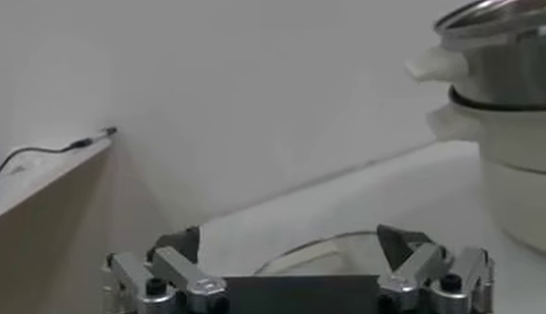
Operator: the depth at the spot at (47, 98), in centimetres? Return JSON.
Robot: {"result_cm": 79.7}
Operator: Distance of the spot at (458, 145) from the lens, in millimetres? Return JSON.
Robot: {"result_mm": 720}
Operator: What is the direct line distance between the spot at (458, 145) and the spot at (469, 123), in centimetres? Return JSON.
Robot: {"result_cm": 34.9}
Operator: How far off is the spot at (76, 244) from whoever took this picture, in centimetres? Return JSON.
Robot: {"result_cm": 88.0}
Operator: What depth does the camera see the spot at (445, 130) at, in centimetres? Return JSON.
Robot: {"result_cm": 41.5}
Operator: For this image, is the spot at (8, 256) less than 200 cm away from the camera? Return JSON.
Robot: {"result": true}
